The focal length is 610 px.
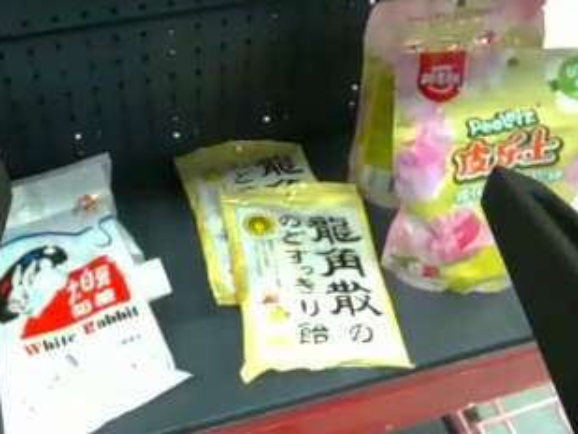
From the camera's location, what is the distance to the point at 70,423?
0.424 metres

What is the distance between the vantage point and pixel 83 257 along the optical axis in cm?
47.7

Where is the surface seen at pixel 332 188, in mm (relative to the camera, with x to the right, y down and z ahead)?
(39, -27, 597)

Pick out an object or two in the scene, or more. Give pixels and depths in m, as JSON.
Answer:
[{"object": "snack packets", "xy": [303, 255], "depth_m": 0.534}]

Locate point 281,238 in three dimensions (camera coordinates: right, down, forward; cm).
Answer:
(-0.8, 1.9, 54.2)

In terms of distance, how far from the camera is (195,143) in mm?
624

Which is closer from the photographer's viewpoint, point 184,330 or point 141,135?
point 184,330

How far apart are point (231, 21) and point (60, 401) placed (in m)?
0.351

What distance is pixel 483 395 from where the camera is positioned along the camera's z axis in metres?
0.543

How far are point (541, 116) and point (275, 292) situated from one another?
0.237 m

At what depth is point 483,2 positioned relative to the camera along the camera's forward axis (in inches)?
20.69

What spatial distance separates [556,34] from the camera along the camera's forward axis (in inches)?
22.50

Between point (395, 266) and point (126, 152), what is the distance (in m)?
0.279

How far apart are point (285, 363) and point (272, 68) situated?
28.7 centimetres

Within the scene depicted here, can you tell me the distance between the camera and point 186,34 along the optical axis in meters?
0.542

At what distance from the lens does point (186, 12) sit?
53.0 cm

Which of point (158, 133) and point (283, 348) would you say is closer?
point (283, 348)
